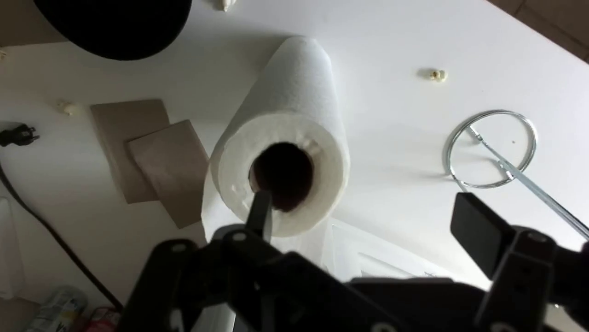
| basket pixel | not visible |
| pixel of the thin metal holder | <534, 184> |
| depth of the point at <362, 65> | 0.442 m |
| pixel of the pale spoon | no pale spoon visible |
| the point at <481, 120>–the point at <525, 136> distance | 0.072 m |
